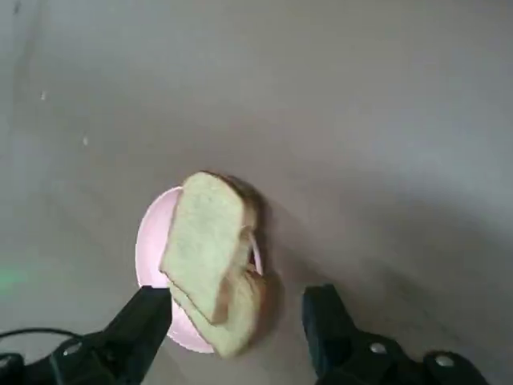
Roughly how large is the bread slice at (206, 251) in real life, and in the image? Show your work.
Real span ≈ 14.2 cm
Edges: (193, 303), (225, 179)
Apparent span = sqrt((225 - 193)^2 + (303 - 179)^2) = 128 px
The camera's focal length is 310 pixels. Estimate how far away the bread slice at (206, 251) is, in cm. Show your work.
Depth = focal length * real span / apparent span = 310 * 14.2 / 128 = 34.4 cm
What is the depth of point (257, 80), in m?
0.35
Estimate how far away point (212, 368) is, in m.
0.39
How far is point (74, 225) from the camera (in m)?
0.55
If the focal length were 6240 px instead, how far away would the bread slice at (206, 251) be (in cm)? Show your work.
Depth = focal length * real span / apparent span = 6240 * 14.2 / 128 = 692.2 cm
